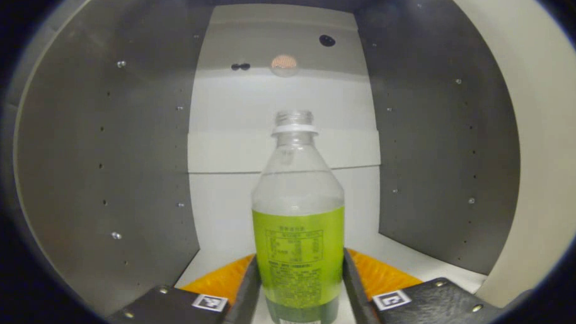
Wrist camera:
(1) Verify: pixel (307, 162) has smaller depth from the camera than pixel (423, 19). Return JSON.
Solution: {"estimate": true}
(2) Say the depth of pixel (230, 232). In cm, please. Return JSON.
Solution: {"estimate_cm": 33.3}
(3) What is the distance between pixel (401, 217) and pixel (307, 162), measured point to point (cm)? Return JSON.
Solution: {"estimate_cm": 29.2}
